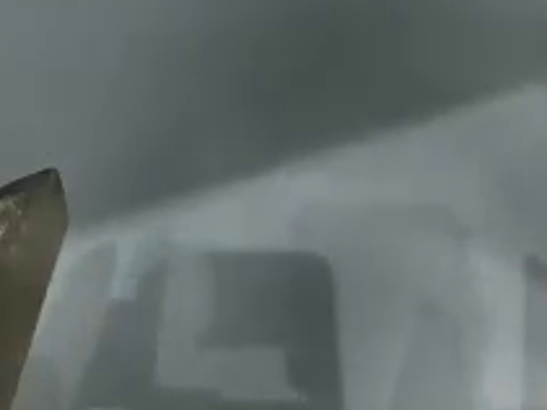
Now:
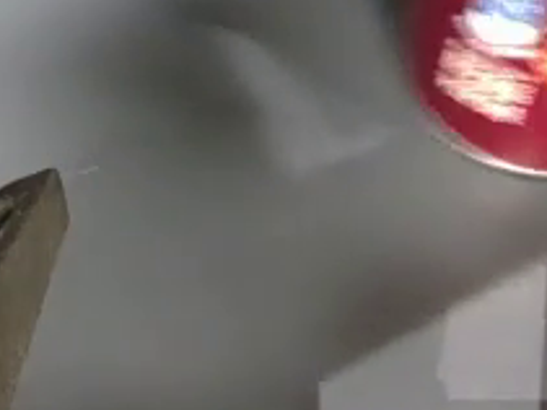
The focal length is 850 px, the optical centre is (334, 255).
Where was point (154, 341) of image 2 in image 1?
[437, 40]
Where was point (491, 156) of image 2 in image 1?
out of view
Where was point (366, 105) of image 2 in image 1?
out of view
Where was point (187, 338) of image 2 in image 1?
[460, 41]
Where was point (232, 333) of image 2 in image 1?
[490, 42]
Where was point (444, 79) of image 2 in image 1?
out of view
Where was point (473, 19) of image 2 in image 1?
out of view
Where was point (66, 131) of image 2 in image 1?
out of view
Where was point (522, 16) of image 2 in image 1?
out of view
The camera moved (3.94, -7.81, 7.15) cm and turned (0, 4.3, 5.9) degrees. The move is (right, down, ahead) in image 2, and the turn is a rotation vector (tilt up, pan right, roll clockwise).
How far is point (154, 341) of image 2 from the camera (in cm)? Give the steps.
In image 1: (437, 40)
Lens distortion: small
Corrected for the turn = (437, 40) rotated by (0, -4.3, -5.9) degrees = (350, 35)
Disparity in y = 35 - 341 = -306 px
Pixels from centre = 35 - 255 = -220 px
Depth = (focal length × move down - pixels from centre × move ahead) / disparity = (850 × (-7.81) - (-220) × 7.15) / (-306) = (-6638.5 - (-1573)) / (-306) = -5065.5 / (-306) = 16.6 cm
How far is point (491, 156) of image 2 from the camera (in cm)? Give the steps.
In image 1: out of view, so can't triangulate
Depth by eye ≈ 18.6 cm
